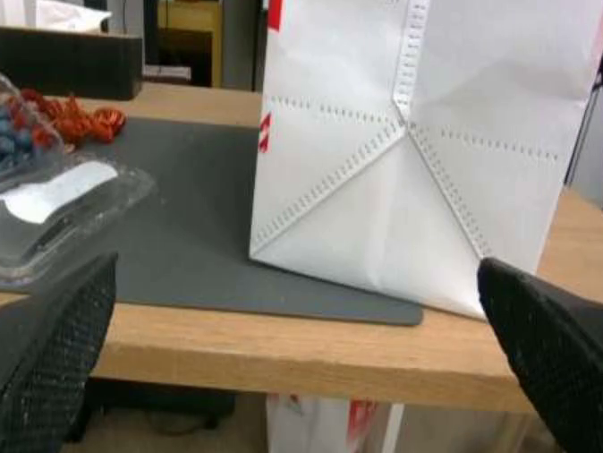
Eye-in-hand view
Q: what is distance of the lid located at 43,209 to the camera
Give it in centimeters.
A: I'd estimate 36.3cm.
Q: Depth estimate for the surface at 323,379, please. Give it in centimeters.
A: About 28.2cm from the camera.
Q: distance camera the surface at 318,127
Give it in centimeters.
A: The camera is 30.7cm from the surface at 318,127.
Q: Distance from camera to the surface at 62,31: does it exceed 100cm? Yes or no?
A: No.
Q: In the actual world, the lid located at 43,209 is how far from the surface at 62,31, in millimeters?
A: Somewhere around 417mm.
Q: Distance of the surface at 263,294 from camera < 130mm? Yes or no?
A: No.
